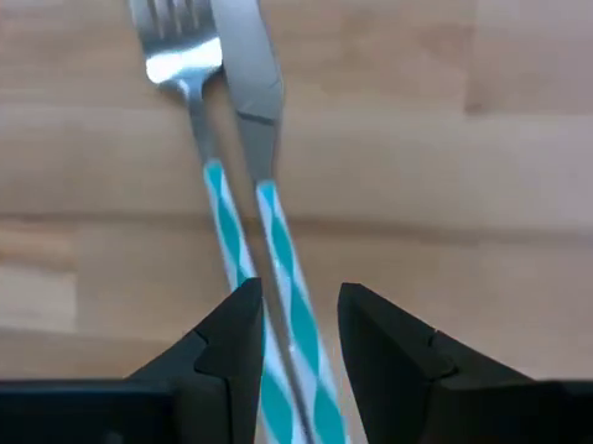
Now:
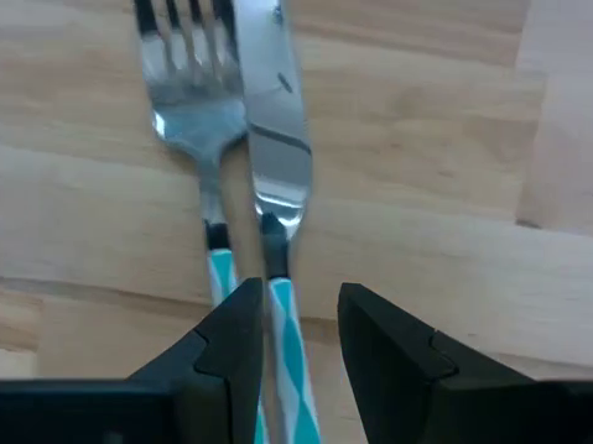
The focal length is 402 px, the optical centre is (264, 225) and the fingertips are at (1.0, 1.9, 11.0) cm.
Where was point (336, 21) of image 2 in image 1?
out of view
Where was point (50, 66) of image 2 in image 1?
[60, 31]
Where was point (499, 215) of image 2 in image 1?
[449, 107]
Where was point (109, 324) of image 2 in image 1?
[131, 243]
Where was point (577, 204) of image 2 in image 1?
[516, 90]
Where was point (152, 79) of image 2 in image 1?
[141, 28]
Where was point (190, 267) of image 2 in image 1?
[190, 186]
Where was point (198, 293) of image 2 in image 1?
[199, 206]
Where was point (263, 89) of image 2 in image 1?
[232, 28]
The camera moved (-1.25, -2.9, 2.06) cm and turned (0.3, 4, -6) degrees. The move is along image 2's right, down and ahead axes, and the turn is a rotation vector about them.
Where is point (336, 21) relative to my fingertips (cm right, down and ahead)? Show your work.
Match in image 1: out of view, so can't triangulate
Depth by eye ≈ 11.2 cm
Right of the camera = (x - centre x) · depth / focal length = (336 - 264) · 11.2 / 402 = 2.0 cm
Down from the camera = (y - centre y) · depth / focal length = (21 - 225) · 11.2 / 402 = -5.7 cm
Offset = (right, down, depth) - fingertips = (2.0, -5.7, 11.2) - (1.0, 1.9, 11.0) = (1.0, -7.6, 0.2) cm
Is that point where the fingertips would close? no
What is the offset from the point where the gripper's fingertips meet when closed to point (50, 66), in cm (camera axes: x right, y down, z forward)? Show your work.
Match in image 1: (60, 31)
Lens distortion: small
Corrected for the turn = (60, 31) rotated by (-0.3, -4, 6) degrees = (46, 4)
Disparity in y = 4 - 66 = -62 px
Pixels from centre = 4 - 225 = -221 px
Depth = (focal length · move down - pixels from centre · move ahead) / disparity = (402 · (-2.9) - (-221) · 2.06) / (-62) = (-1165.8 - (-455.26)) / (-62) = -710.54 / (-62) = 11.5 cm
Right of the camera = (x - centre x) · depth / focal length = (50 - 264) · 11.5 / 402 = -6.1 cm
Down from the camera = (y - centre y) · depth / focal length = (66 - 225) · 11.5 / 402 = -4.5 cm
Offset = (right, down, depth) - fingertips = (-6.1, -4.5, 11.5) - (1.0, 1.9, 11.0) = (-7.1, -6.4, 0.5) cm
Is that point where the fingertips would close? no
